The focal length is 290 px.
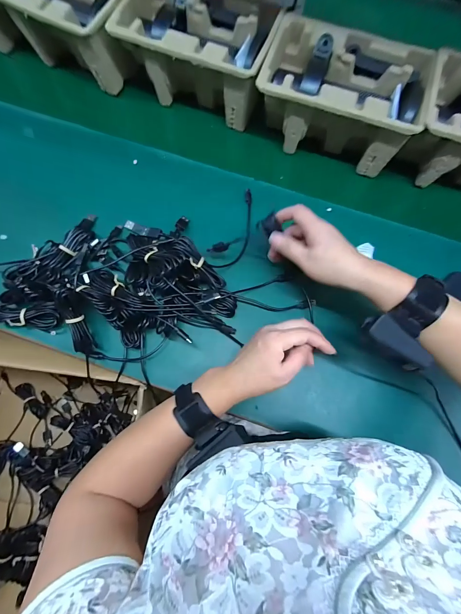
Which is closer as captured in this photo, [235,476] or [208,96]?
[235,476]

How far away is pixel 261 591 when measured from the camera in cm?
15.5

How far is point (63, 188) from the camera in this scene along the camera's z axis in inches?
20.04

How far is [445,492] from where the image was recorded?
194 mm

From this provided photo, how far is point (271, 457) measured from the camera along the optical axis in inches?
9.11

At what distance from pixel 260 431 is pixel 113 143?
0.501 meters

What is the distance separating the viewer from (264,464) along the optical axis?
0.739ft

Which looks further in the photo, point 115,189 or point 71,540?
point 115,189

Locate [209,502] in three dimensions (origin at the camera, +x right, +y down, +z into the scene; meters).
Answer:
(-0.015, 0.138, 0.202)

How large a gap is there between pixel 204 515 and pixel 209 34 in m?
0.617

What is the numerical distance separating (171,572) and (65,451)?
1.743ft

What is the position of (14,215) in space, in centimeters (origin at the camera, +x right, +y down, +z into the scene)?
(-38.6, -16.5, 51.4)

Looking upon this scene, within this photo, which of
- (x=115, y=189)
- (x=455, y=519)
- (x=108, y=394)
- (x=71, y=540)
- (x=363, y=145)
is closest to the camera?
(x=455, y=519)

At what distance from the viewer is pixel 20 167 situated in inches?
19.36

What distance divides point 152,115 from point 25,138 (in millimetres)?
218

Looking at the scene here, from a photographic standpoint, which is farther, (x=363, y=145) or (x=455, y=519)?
(x=363, y=145)

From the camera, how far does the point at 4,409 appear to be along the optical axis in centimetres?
63.5

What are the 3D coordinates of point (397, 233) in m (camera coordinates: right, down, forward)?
(0.261, -0.116, 0.450)

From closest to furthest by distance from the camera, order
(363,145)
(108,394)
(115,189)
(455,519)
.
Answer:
(455,519), (363,145), (115,189), (108,394)

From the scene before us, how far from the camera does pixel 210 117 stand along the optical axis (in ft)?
1.638

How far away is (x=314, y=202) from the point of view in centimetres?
45.4

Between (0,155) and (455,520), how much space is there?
0.720 metres

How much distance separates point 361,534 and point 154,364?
0.286 metres
